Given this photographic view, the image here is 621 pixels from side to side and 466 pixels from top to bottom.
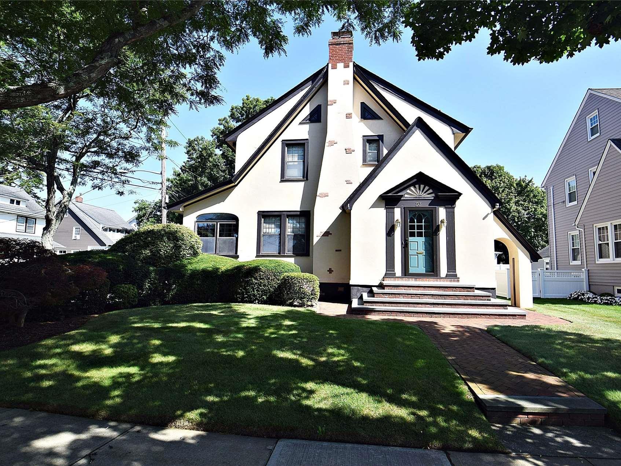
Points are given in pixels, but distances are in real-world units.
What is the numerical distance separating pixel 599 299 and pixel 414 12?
50.7 feet

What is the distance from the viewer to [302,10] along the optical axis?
766 centimetres

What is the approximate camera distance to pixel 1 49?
282 inches

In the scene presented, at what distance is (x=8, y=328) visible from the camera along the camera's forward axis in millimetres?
6546

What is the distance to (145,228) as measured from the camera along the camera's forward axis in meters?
11.1

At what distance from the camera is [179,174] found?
32.4 meters

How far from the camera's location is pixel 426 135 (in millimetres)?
11663

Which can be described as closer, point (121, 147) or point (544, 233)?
point (121, 147)

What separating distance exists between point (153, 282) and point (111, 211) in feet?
143

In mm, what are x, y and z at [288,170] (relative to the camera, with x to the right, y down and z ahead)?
(-999, -2922, 14612)

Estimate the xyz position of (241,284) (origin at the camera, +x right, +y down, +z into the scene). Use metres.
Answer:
(-2.22, 1.68, 10.21)

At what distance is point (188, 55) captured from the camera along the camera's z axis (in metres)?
8.09

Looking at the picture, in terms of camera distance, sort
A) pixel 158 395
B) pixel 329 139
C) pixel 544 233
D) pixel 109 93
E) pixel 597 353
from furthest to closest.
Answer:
pixel 544 233 → pixel 329 139 → pixel 109 93 → pixel 597 353 → pixel 158 395

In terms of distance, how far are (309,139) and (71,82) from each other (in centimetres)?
1027

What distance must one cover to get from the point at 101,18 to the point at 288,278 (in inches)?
303

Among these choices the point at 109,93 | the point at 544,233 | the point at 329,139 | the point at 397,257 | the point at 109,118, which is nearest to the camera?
the point at 109,93

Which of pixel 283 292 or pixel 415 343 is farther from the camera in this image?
pixel 283 292

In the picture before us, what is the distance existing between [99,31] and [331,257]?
384 inches

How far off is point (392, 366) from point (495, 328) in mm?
4399

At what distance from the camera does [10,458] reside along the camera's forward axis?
287cm

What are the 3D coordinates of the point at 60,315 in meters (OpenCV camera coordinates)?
(-6.03, 1.98, 7.72)

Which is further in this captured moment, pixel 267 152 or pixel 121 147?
pixel 121 147

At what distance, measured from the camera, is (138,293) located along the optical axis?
33.1 ft
